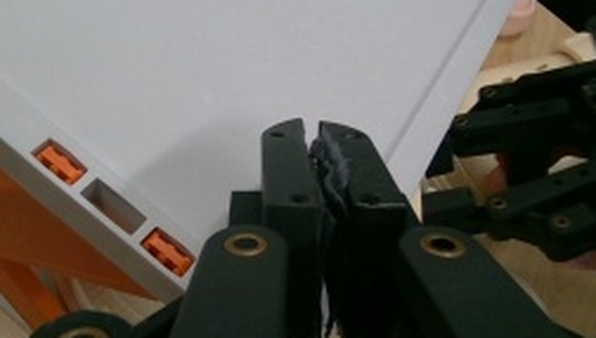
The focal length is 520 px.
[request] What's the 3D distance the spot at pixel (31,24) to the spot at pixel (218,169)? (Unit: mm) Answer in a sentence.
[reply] The estimated distance from the spot at pixel (218,169) to the spot at pixel (31,24) is 52 mm.
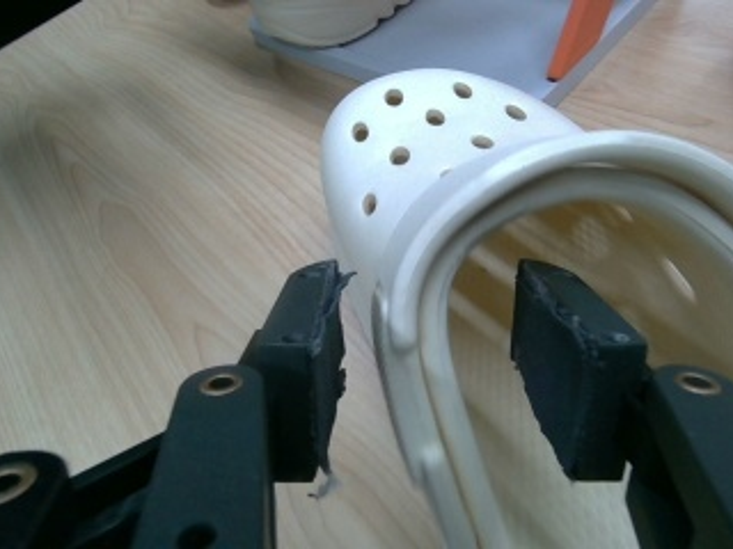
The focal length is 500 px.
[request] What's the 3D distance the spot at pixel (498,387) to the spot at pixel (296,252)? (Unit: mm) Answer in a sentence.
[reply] The estimated distance from the spot at pixel (296,252) to the spot at pixel (498,387) is 113 mm.
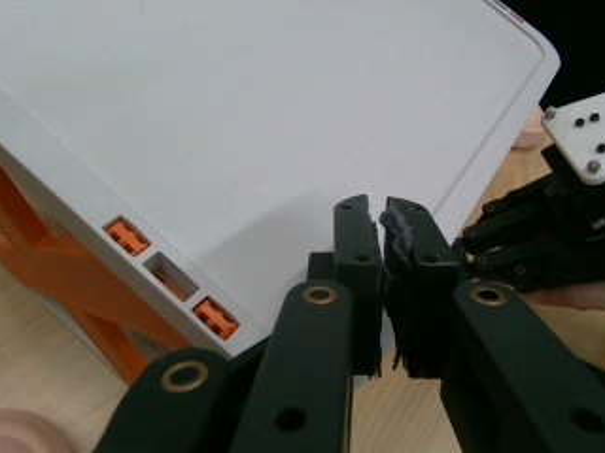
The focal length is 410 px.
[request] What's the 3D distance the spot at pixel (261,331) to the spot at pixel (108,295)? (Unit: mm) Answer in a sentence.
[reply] The estimated distance from the spot at pixel (108,295) to the spot at pixel (261,331) is 61 mm.
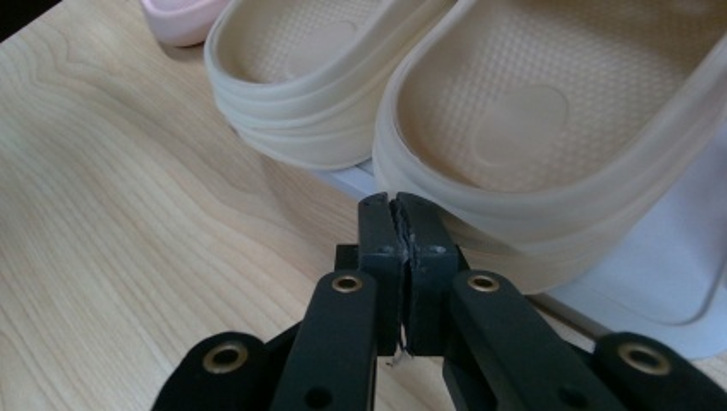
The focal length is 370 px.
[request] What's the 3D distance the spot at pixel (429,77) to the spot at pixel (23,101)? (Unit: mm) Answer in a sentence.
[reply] The estimated distance from the spot at pixel (23,101) to the spot at pixel (429,77) is 304 mm.
